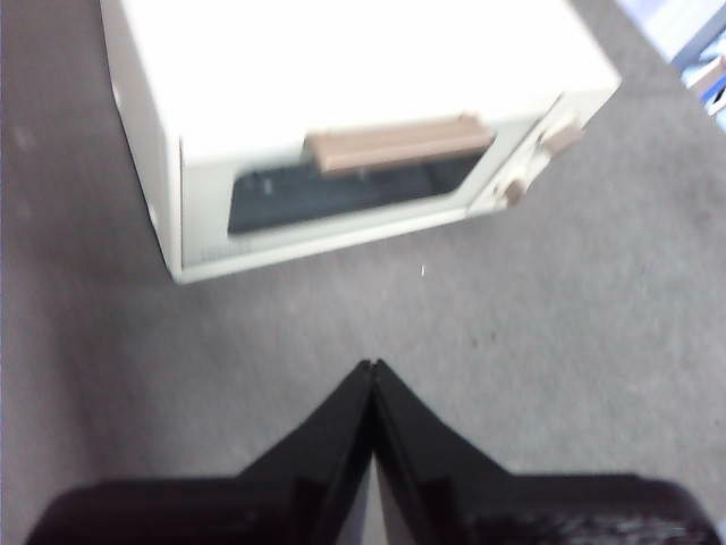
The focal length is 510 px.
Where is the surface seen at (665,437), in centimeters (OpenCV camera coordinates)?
(29.9, 16.8, 52.7)

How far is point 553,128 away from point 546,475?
0.438m

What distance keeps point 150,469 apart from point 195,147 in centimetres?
23.9

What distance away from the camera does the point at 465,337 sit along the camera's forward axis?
0.513 meters

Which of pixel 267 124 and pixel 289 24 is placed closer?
pixel 267 124

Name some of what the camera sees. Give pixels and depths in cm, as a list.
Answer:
- oven [342, 125]: 32.7 cm

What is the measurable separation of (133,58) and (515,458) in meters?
0.436

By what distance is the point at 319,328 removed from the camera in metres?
0.470

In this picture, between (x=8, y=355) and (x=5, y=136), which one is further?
(x=5, y=136)

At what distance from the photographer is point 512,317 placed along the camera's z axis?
54.1cm

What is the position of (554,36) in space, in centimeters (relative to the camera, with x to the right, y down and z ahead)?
(15.2, -19.7, 43.2)

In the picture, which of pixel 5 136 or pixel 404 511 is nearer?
pixel 404 511

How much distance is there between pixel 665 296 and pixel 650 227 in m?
0.103

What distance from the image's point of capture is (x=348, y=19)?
366 millimetres

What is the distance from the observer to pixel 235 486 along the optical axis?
0.186ft

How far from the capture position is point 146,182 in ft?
1.347

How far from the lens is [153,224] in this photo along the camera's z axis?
0.468 m

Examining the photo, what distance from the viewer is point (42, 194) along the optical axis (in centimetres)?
45.0
